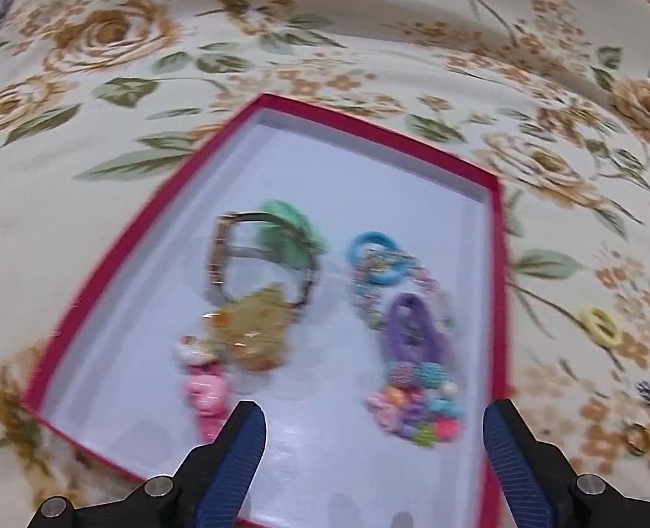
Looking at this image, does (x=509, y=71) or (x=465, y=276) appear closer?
(x=465, y=276)

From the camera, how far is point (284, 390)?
0.188 m

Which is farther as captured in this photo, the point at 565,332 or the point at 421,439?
the point at 565,332

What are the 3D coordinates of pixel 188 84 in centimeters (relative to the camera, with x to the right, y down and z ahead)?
(-15.2, -19.5, 38.4)

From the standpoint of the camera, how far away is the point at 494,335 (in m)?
0.213

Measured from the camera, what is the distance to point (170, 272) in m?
0.219

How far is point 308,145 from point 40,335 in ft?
0.799

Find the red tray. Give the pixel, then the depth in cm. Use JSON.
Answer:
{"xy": [488, 379], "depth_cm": 19.8}

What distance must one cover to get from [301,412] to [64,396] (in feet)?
0.399

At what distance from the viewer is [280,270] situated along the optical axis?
0.775ft

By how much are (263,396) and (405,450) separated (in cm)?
7.5

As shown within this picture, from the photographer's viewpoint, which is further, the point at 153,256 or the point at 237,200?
the point at 237,200

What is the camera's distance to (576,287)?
27.5 cm

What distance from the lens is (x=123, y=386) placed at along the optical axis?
17.2 cm

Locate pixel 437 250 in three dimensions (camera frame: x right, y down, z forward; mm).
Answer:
(79, -10, 273)

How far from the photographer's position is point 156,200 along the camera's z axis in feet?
0.715

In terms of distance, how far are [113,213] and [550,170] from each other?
0.412 meters

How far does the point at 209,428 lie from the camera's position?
15.9 centimetres
